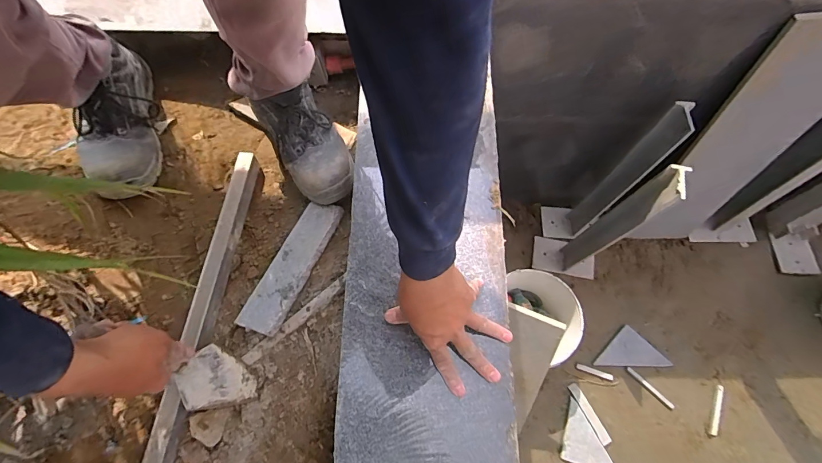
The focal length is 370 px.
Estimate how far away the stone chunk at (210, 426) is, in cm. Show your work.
Endpoints: (188, 419), (228, 419)
True size ≈ 5.5 cm
Apparent size = 228 − 188 = 40 px
Distance = focal length × true size ÷ apparent size = 370 × 5.5 ÷ 40 = 50.9 cm
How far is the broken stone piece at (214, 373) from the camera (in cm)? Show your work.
Endpoints: (183, 404), (253, 375)
True size ≈ 10.7 cm
Apparent size = √((253 − 183)² + (404 − 375)²) = 76 px
Distance = focal length × true size ÷ apparent size = 370 × 10.7 ÷ 76 = 52.1 cm
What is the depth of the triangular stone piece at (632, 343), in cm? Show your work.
Endpoints: (593, 364), (672, 364)
True size ≈ 30.9 cm
Apparent size = 672 − 593 = 79 px
Distance = focal length × true size ÷ apparent size = 370 × 30.9 ÷ 79 = 144.7 cm
